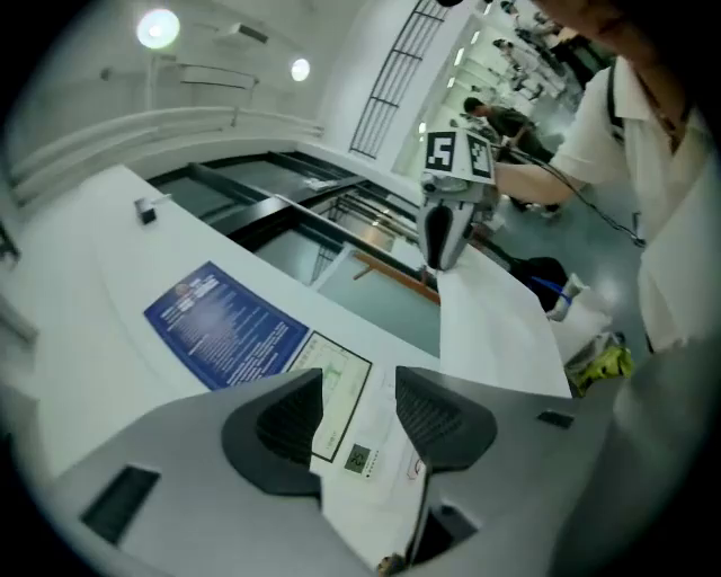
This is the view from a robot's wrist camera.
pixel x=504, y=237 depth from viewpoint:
2230 mm.
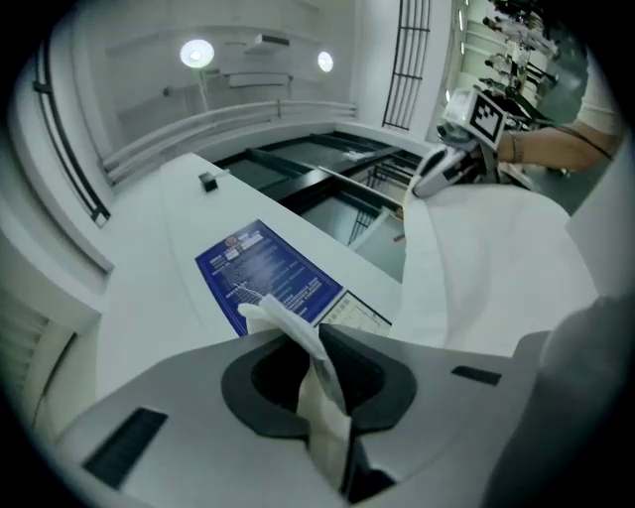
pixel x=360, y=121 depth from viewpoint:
3884 mm.
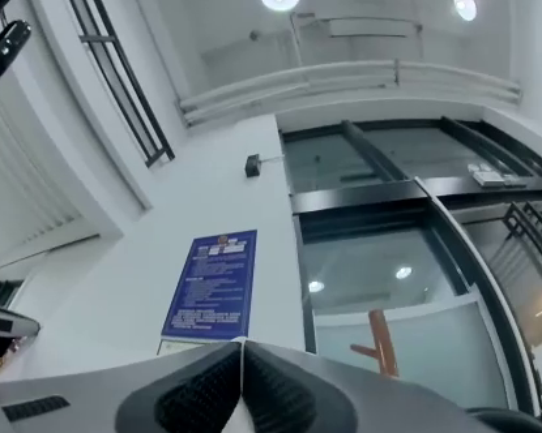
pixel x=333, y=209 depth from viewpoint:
1237 mm.
